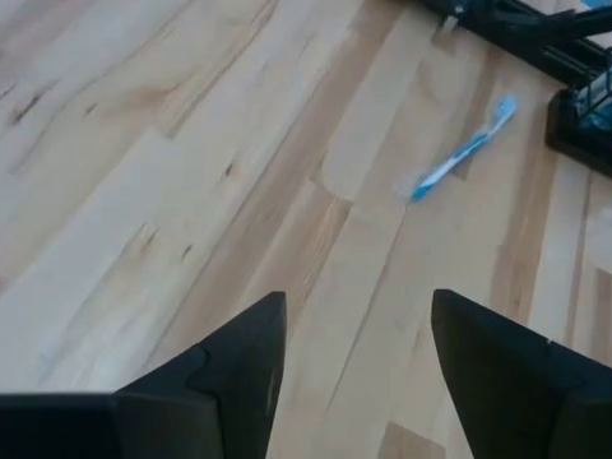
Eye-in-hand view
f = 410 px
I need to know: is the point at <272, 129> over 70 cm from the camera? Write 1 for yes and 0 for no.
0

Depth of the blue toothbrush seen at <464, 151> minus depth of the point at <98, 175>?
The depth offset of the blue toothbrush seen at <464, 151> relative to the point at <98, 175> is 8.2 cm.

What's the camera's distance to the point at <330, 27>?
The camera's distance to the point at <330, 27> comes out to 43.3 cm.

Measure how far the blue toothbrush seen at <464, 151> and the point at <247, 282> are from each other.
Straight-line distance, the blue toothbrush seen at <464, 151> to the point at <247, 282>: 24.5 cm.

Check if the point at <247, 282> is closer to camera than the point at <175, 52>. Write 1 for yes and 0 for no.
1

